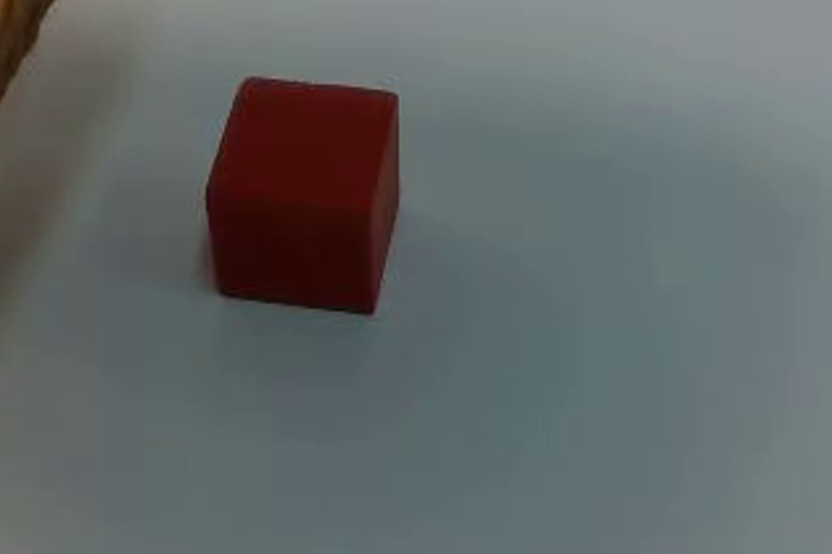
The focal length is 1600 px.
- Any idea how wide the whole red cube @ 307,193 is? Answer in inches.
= 2.3
